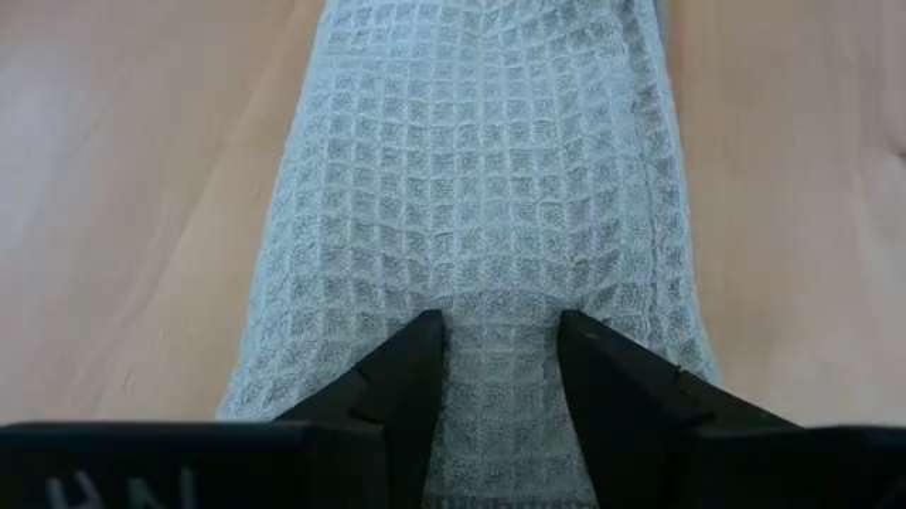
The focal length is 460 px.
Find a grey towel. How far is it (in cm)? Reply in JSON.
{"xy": [479, 192], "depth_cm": 11.7}
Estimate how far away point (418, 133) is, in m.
0.124
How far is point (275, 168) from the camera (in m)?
0.131
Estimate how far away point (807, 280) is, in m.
0.113
